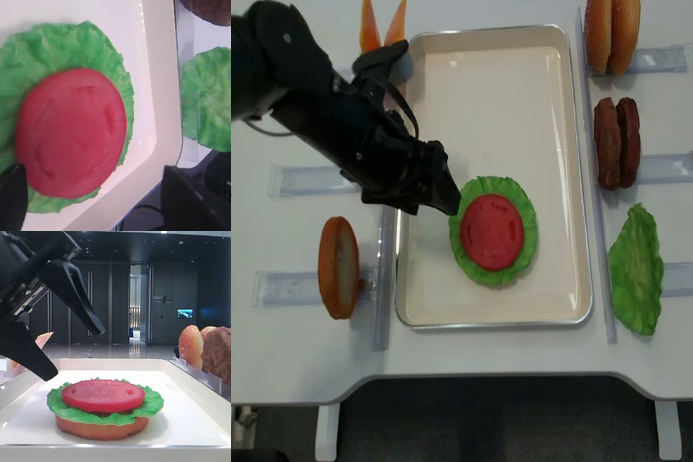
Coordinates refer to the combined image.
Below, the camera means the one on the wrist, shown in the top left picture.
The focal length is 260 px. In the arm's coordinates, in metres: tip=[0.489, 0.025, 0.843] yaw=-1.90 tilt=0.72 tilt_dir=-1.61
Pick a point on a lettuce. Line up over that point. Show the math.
Lettuce: pixel (1, 100)
Going straight down, the gripper lands at: (61, 159)
Offset right in the picture ≈ -0.025 m
Offset up in the picture ≈ 0.034 m
Picture right, in the arm's axes = (cos(yaw), sin(yaw)) = (cos(-1.90), sin(-1.90)) = (-0.323, -0.946)
Picture up, in the arm's axes = (-sin(yaw), cos(yaw)) = (0.946, -0.323)
Move = offset right × picture right + offset up × picture up = -0.025 × (-0.323, -0.946) + 0.034 × (0.946, -0.323) = (0.040, 0.013) m
Goal = tip + move = (0.489, 0.025) + (0.040, 0.013) = (0.529, 0.038) m
Distance to move = √(0.040² + 0.013²) = 0.042 m
Lined up already (within 0.02 m)? 0.042 ≥ 0.02, so no
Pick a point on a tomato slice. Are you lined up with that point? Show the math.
Tomato slice: pixel (71, 132)
Going straight down, the gripper lands at: (61, 159)
Offset right in the picture ≈ 0.007 m
Offset up in the picture ≈ 0.015 m
Picture right, in the arm's axes = (cos(yaw), sin(yaw)) = (cos(-1.90), sin(-1.90)) = (-0.323, -0.946)
Picture up, in the arm's axes = (-sin(yaw), cos(yaw)) = (0.946, -0.323)
Move = offset right × picture right + offset up × picture up = 0.007 × (-0.323, -0.946) + 0.015 × (0.946, -0.323) = (0.012, -0.011) m
Goal = tip + move = (0.489, 0.025) + (0.012, -0.011) = (0.501, 0.014) m
Distance to move = √(0.012² + (-0.011)²) = 0.016 m
Lined up (within 0.02 m)? 0.016 < 0.02, so yes
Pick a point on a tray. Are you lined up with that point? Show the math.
Tray: pixel (158, 106)
Going straight down, the gripper lands at: (61, 159)
Offset right in the picture ≈ 0.147 m
Offset up in the picture ≈ 0.010 m
Picture right, in the arm's axes = (cos(yaw), sin(yaw)) = (cos(-1.90), sin(-1.90)) = (-0.323, -0.946)
Picture up, in the arm's axes = (-sin(yaw), cos(yaw)) = (0.946, -0.323)
Move = offset right × picture right + offset up × picture up = 0.147 × (-0.323, -0.946) + 0.010 × (0.946, -0.323) = (-0.038, -0.142) m
Goal = tip + move = (0.489, 0.025) + (-0.038, -0.142) = (0.451, -0.117) m
Distance to move = √((-0.038)² + (-0.142)²) = 0.147 m
Lined up (within 0.02 m)? 0.147 ≥ 0.02, so no
